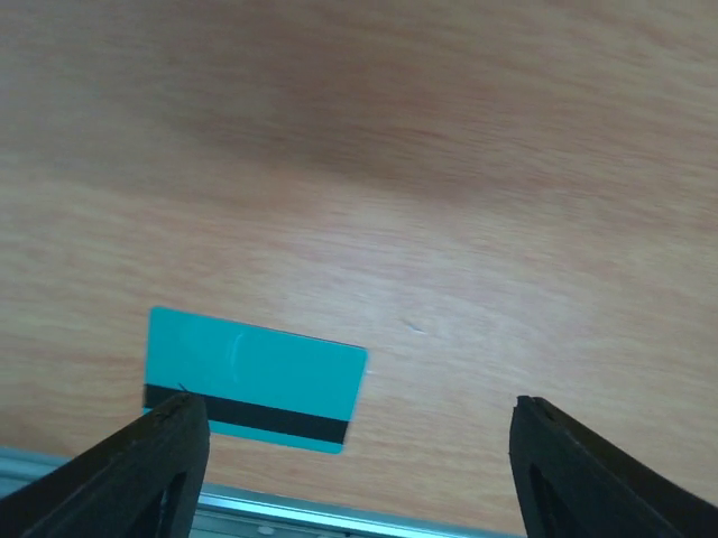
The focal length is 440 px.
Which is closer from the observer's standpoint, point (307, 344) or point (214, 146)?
point (214, 146)

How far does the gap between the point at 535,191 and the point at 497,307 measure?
4.5 cm

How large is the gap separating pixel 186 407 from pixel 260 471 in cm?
11.9

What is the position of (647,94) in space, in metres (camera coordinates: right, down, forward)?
(0.094, -0.055, 0.140)

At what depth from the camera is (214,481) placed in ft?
0.643

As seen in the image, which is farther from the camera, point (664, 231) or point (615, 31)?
point (664, 231)

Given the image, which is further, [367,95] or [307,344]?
[307,344]

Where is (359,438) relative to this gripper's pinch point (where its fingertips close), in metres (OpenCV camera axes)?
(0.001, 0.040, 0.092)

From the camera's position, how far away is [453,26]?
0.133 m

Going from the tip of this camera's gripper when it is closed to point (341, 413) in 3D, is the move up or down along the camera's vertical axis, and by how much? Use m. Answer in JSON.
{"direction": "down", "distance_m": 0.028}

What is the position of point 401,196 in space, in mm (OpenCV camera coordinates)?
(16, -24, 152)

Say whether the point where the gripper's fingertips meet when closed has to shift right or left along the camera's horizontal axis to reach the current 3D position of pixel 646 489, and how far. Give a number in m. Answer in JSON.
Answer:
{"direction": "right", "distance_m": 0.039}

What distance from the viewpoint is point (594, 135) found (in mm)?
145

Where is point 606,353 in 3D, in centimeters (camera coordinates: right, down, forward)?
(10.0, 3.5, 17.3)

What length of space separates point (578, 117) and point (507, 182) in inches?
1.17

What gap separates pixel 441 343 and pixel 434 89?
93 mm

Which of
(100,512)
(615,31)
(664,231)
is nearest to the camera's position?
(100,512)

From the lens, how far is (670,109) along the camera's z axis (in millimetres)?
142

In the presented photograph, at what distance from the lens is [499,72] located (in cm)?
13.8

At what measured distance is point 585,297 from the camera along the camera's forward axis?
6.49 inches

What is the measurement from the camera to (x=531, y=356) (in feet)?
0.570

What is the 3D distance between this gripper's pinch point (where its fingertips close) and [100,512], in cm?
5.0

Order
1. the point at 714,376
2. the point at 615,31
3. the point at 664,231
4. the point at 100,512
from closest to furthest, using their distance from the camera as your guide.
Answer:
the point at 100,512
the point at 615,31
the point at 664,231
the point at 714,376

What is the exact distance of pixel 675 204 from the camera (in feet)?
0.500

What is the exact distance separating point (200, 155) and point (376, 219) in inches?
2.49

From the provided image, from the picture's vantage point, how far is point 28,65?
13.7 cm

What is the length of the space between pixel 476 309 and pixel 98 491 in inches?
5.28
